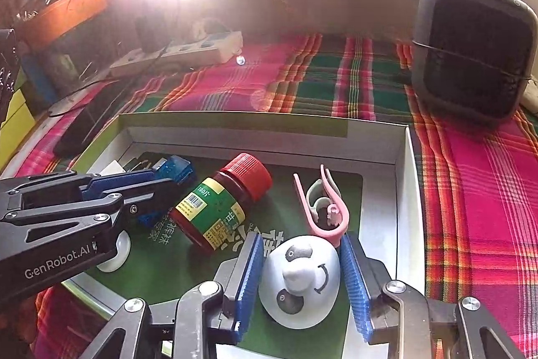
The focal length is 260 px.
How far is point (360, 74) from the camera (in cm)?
27.4
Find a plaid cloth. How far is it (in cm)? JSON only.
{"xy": [514, 236], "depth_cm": 12.6}
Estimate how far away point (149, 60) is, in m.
0.327
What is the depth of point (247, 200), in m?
0.137
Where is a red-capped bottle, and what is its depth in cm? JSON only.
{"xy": [214, 210], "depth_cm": 12.3}
